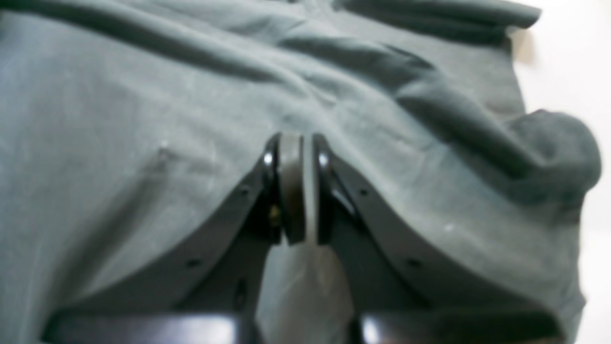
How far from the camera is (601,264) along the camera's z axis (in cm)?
14.2

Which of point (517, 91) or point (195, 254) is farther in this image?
point (517, 91)

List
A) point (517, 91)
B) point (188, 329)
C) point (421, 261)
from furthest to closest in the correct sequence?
point (517, 91) > point (421, 261) > point (188, 329)

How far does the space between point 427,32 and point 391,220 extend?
0.179 m

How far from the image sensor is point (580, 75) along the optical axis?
187 mm

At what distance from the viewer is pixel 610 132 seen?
17.4 cm

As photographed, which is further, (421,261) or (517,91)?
(517,91)

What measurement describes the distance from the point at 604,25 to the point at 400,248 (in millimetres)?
301

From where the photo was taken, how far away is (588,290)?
0.447 feet

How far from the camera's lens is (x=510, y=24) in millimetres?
186

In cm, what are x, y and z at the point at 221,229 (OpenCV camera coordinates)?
(-2.2, 1.5, 6.8)

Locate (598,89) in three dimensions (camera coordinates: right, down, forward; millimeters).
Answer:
(211, -60, 184)

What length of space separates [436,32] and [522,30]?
71 millimetres

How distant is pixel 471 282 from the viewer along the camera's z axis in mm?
52

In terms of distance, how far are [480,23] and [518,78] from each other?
48 millimetres

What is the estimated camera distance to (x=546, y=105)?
175mm

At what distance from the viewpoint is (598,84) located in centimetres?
18.6

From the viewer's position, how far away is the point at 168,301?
0.047m

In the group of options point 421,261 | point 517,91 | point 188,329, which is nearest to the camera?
point 188,329

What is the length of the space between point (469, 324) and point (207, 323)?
3.8 cm

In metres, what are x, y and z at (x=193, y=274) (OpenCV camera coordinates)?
(-0.023, 0.021, 0.053)
